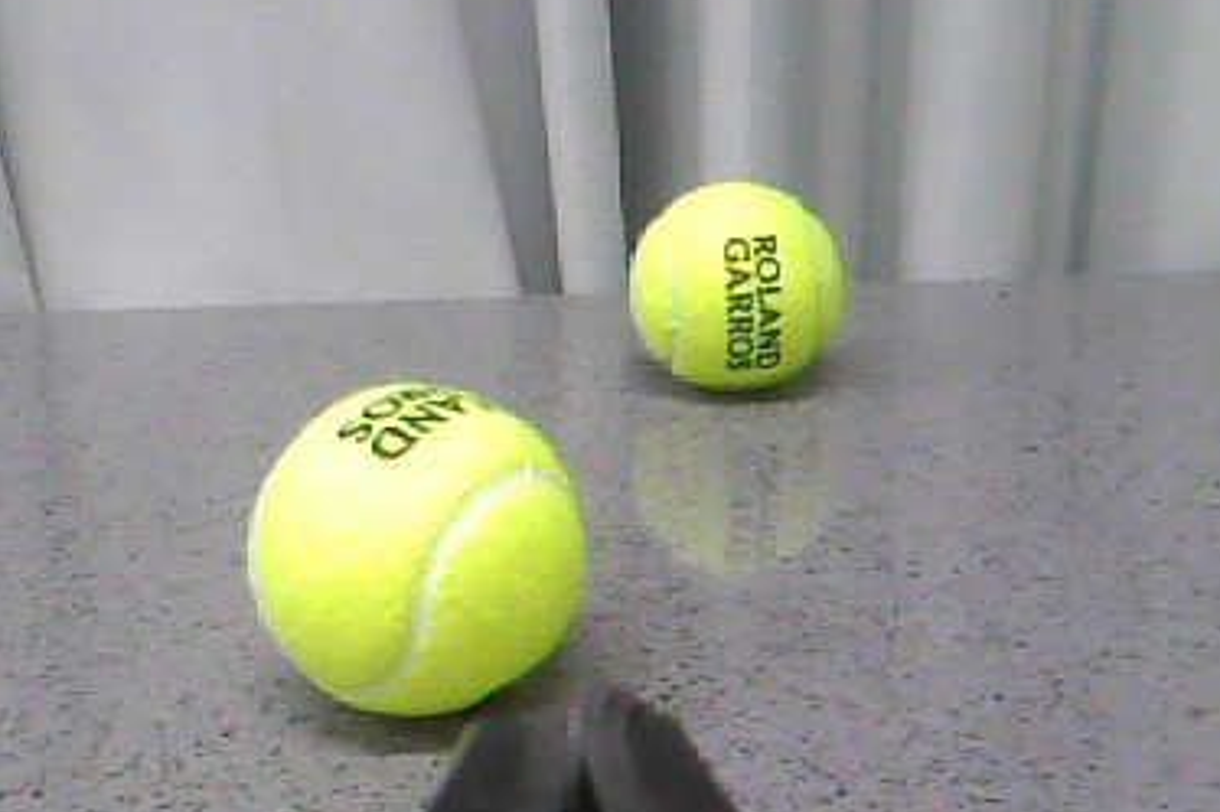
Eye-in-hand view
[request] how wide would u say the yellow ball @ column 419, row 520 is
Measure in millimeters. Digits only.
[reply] 66
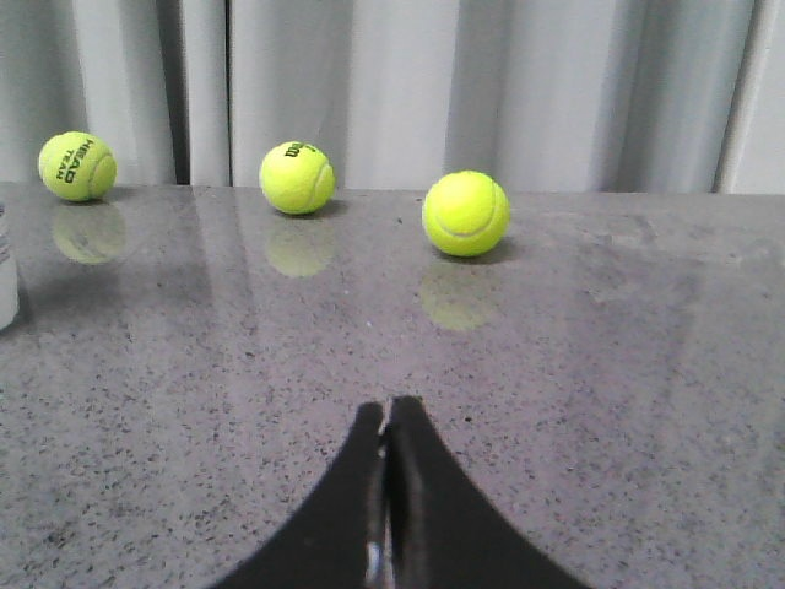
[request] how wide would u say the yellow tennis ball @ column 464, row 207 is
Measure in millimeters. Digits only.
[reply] 65
